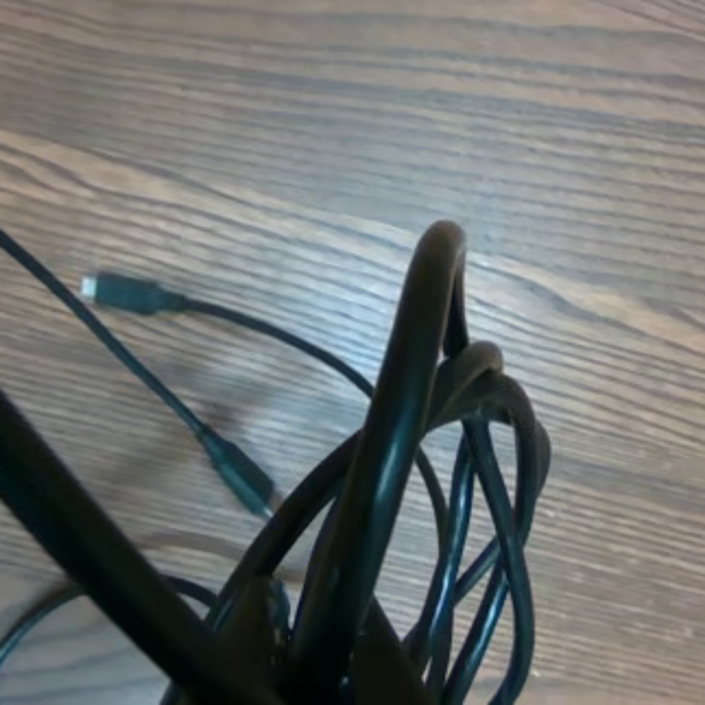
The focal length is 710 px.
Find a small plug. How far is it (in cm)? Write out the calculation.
Position in the image: (118, 291)
Opposite edges: (81, 286), (184, 303)
Apparent size = √((184 - 81)² + (303 - 286)²) = 104 px
Real size ≈ 3.9 cm
Depth = focal length × real size / apparent size = 710 × 3.9 / 104 = 26.6 cm
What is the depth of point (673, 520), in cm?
29.7
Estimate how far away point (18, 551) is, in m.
0.259
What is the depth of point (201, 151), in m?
0.277
